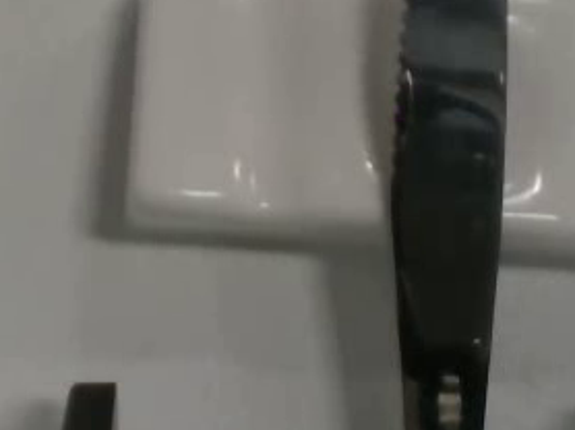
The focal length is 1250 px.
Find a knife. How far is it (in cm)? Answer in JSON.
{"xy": [449, 149], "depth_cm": 19.8}
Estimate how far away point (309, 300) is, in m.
0.214
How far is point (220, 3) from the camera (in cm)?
20.5
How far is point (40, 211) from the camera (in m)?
0.214
